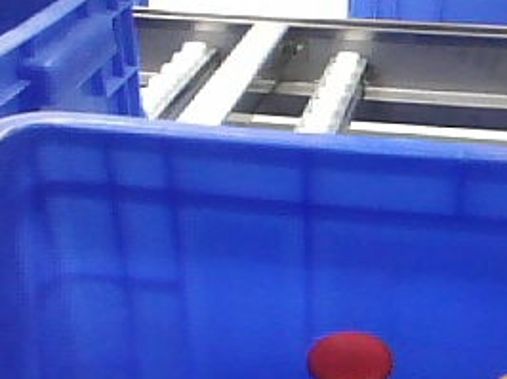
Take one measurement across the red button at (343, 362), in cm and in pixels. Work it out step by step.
Physical size ≈ 3.7 cm
Edge pixels: (307, 362), (391, 362)
Size in pixels = 391 - 307 = 84 px
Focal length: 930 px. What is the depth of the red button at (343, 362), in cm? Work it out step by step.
Depth = focal length × physical size / size in pixels = 930 × 3.7 / 84 = 41.0 cm
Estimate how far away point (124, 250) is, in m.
0.45
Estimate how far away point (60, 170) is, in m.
0.43
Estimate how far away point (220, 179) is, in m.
0.42
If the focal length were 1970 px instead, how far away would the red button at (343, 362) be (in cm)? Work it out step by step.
Depth = focal length × physical size / size in pixels = 1970 × 3.7 / 84 = 86.8 cm
